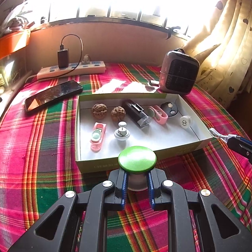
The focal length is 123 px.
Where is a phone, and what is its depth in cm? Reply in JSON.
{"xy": [54, 95], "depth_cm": 24.1}
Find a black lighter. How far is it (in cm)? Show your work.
Pixel: (136, 113)
Endpoints: (124, 99), (147, 125)
Apparent size = sqrt((147 - 124)**2 + (125 - 99)**2) = 35 px
Actual size ~ 7.2 cm
Distance from the camera = focal length * actual size / apparent size = 123 * 7.2 / 35 = 25.3 cm
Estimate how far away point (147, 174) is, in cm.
9.4
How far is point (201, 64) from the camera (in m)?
0.569
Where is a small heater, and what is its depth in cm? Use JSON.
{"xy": [178, 71], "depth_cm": 31.1}
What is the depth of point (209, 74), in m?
0.661
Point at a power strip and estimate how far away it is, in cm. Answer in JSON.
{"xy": [88, 69], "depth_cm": 36.0}
